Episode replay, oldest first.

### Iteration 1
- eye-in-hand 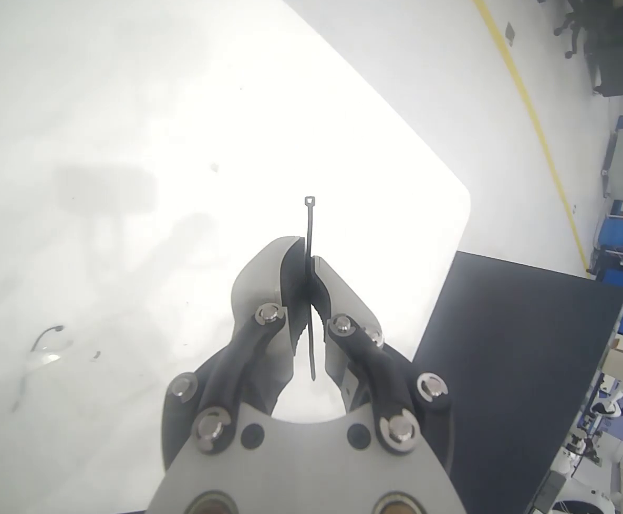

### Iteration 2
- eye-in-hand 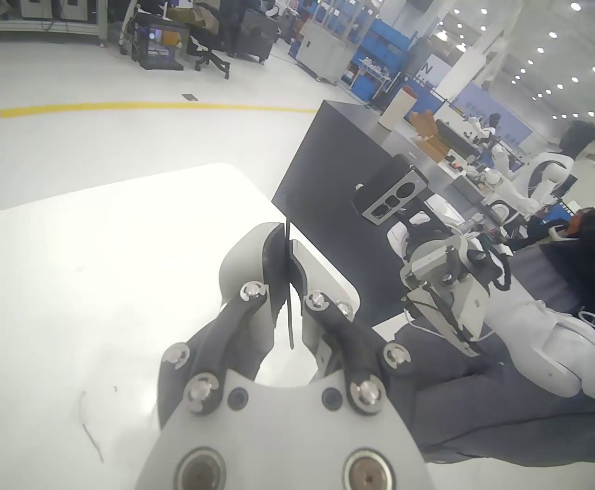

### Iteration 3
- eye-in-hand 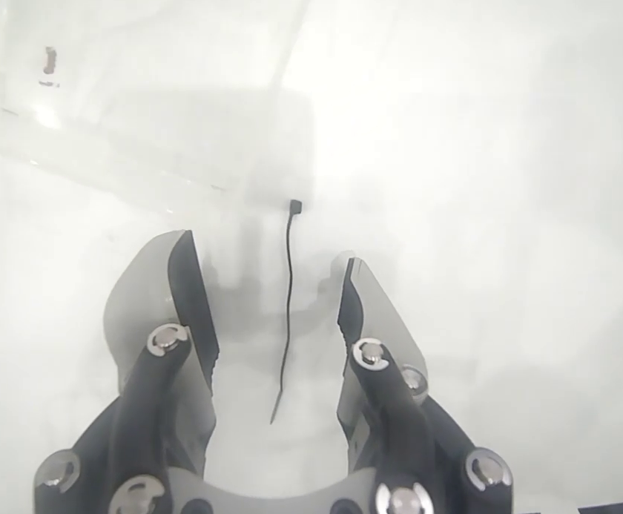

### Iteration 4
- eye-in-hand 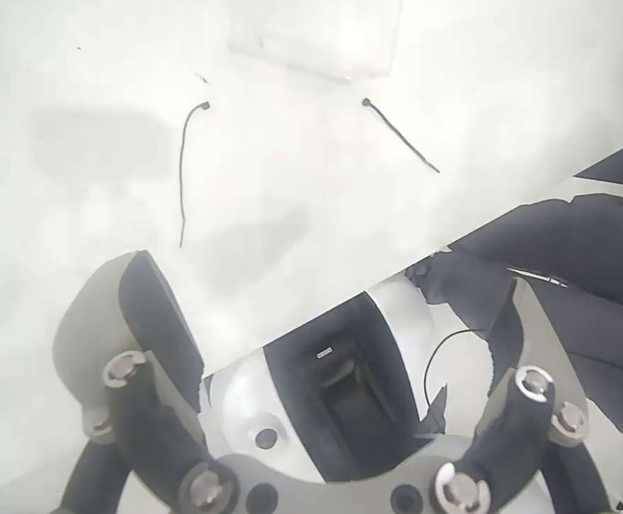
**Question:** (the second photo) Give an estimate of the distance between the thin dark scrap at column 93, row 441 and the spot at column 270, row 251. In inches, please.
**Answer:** 14.6 inches

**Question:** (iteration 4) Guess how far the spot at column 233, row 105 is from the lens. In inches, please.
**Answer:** 8.8 inches

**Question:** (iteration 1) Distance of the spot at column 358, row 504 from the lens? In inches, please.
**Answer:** 1.8 inches

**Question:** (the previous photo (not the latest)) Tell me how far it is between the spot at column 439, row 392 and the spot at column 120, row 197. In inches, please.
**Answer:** 5.8 inches

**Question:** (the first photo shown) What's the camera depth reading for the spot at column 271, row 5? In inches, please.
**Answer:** 9.2 inches

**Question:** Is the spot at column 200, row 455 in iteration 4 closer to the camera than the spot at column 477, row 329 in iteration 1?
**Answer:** yes

